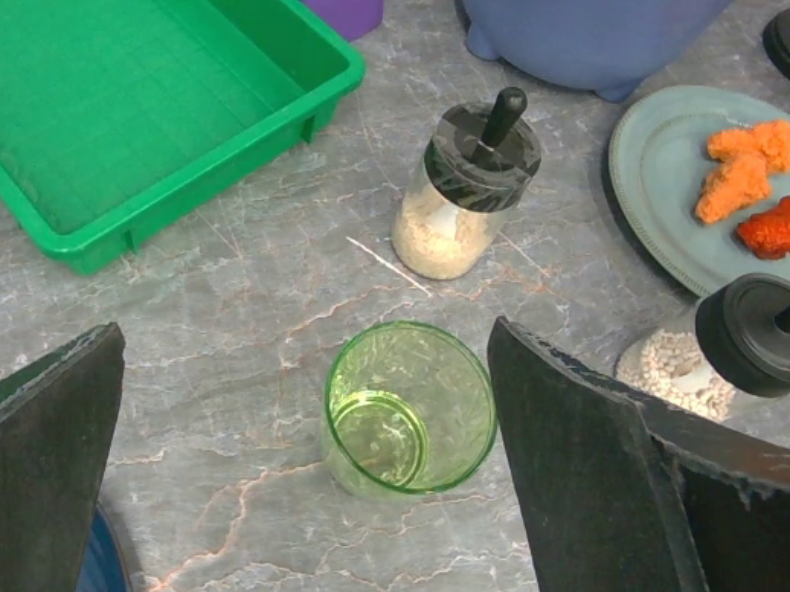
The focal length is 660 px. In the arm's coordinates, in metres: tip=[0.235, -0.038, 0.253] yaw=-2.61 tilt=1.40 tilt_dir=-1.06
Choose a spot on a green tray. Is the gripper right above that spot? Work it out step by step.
Green tray: pixel (118, 63)
Spot straight below the gripper: (256, 515)
Error right in the image: about -0.119 m
Error up in the image: about 0.319 m
Image right, in the arm's axes = (cos(yaw), sin(yaw)) = (cos(-2.61), sin(-2.61)) = (-0.862, -0.507)
Image up, in the arm's axes = (-sin(yaw), cos(yaw)) = (0.507, -0.862)
Move = error right * image right + error up * image up = -0.119 * (-0.862, -0.507) + 0.319 * (0.507, -0.862) = (0.264, -0.215) m
Goal = tip + move = (0.235, -0.038) + (0.264, -0.215) = (0.499, -0.253) m
Distance to move = sqrt(0.264^2 + (-0.215)^2) = 0.340 m
Lined up (within 0.02 m)? 0.340 >= 0.02, so no
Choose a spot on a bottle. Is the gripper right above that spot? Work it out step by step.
Bottle: pixel (748, 347)
Spot straight below the gripper: (256, 515)
Error right in the image: about 0.238 m
Error up in the image: about 0.066 m
Image right, in the arm's axes = (cos(yaw), sin(yaw)) = (cos(-2.61), sin(-2.61)) = (-0.862, -0.507)
Image up, in the arm's axes = (-sin(yaw), cos(yaw)) = (0.507, -0.862)
Move = error right * image right + error up * image up = 0.238 * (-0.862, -0.507) + 0.066 * (0.507, -0.862) = (-0.172, -0.178) m
Goal = tip + move = (0.235, -0.038) + (-0.172, -0.178) = (0.063, -0.216) m
Distance to move = sqrt((-0.172)^2 + (-0.178)^2) = 0.248 m
Lined up (within 0.02 m)? 0.248 >= 0.02, so no
